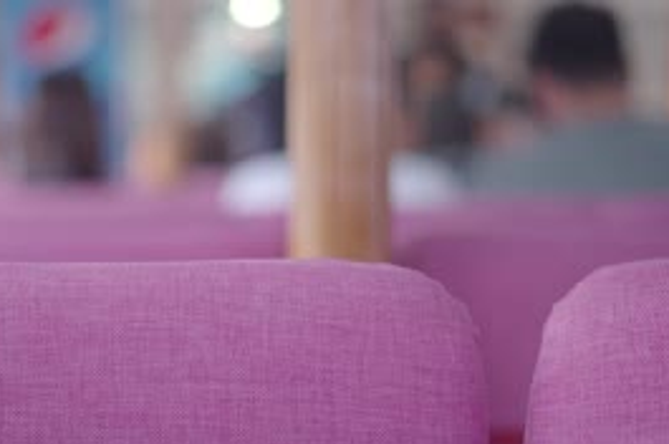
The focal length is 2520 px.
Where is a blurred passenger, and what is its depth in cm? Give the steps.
Pixel: (278, 185)
Edges: (223, 187), (458, 182)
Size in the image = √((458 − 223)² + (187 − 182)²) = 235 px
True size ≈ 39.7 cm
Depth = focal length × true size ÷ size in the image = 2520 × 39.7 ÷ 235 = 425.7 cm
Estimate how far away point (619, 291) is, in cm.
206.6
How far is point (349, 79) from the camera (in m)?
2.59
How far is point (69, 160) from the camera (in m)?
5.09
